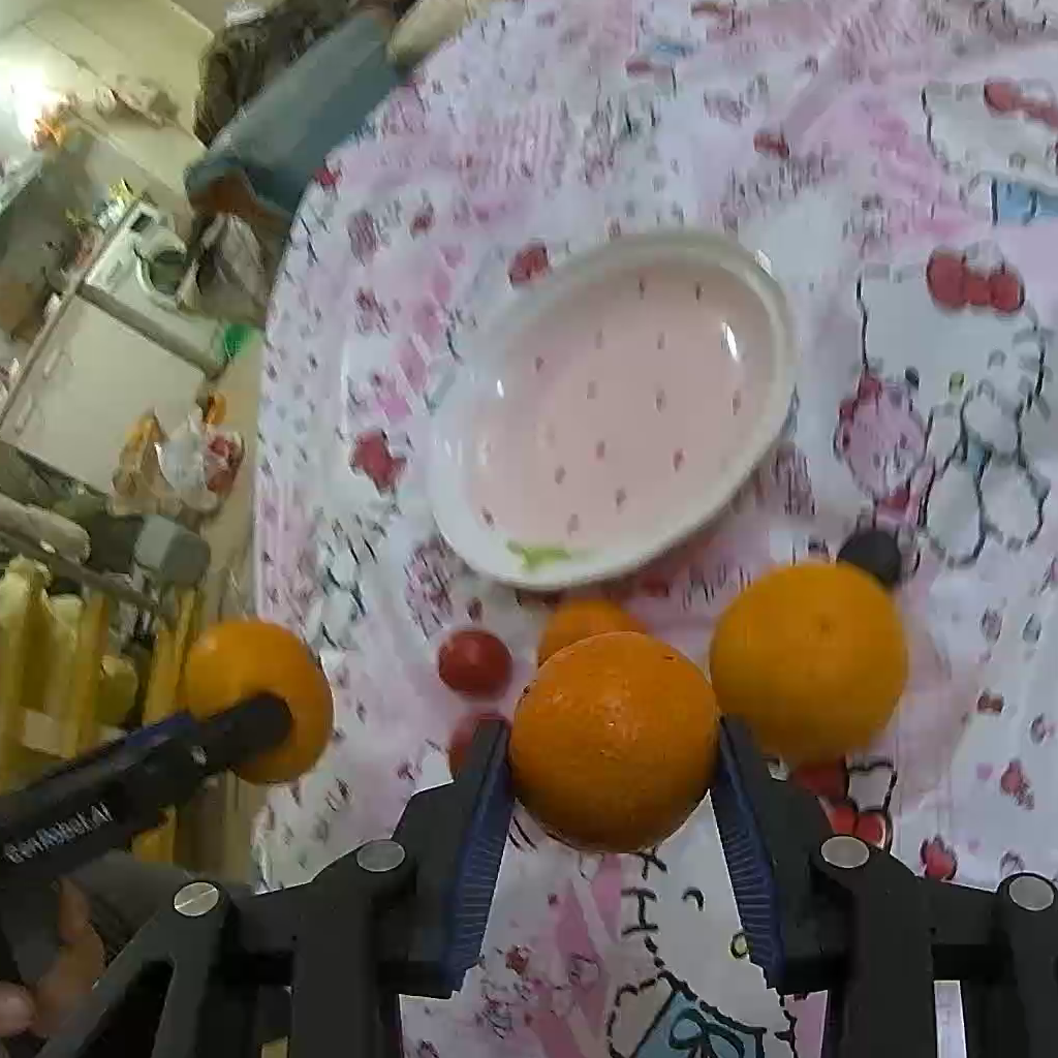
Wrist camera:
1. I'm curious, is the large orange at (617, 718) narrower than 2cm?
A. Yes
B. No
B
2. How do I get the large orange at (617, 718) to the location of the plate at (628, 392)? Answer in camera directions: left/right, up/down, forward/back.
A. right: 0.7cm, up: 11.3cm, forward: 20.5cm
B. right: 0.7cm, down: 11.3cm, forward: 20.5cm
A
